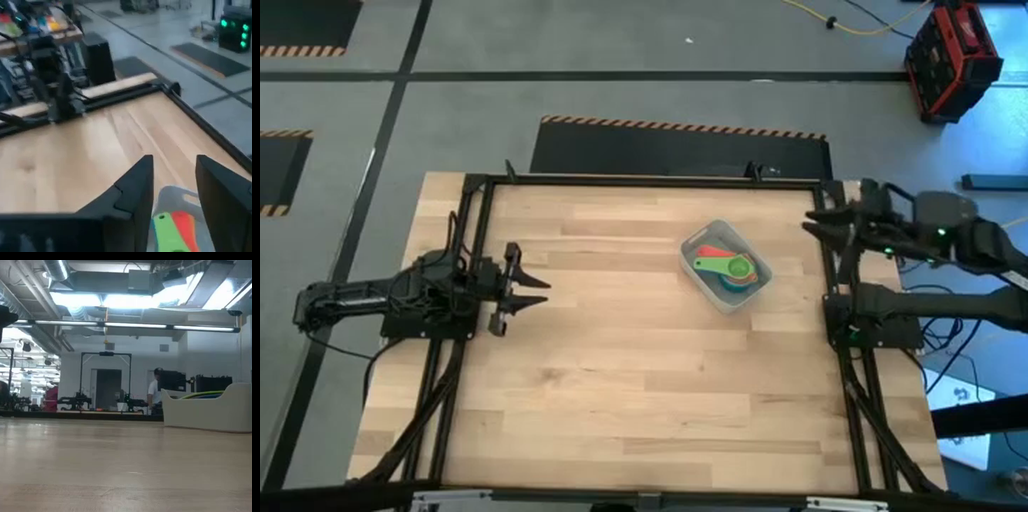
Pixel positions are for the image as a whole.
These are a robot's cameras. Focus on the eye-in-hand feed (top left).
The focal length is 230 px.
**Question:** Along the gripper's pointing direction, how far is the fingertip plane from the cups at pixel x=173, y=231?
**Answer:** About 184 mm.

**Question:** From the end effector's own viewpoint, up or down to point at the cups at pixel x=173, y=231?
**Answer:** Down.

